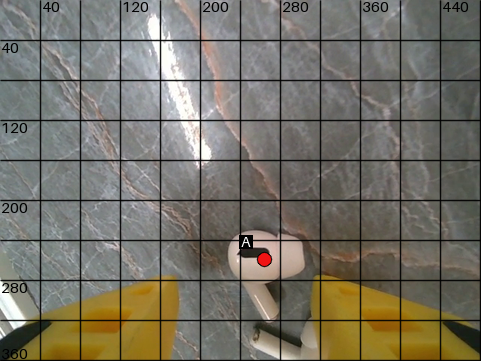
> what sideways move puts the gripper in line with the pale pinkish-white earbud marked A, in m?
Right: 0.006 metres.
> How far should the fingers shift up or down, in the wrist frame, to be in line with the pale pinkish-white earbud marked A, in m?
Up: 0.012 metres.
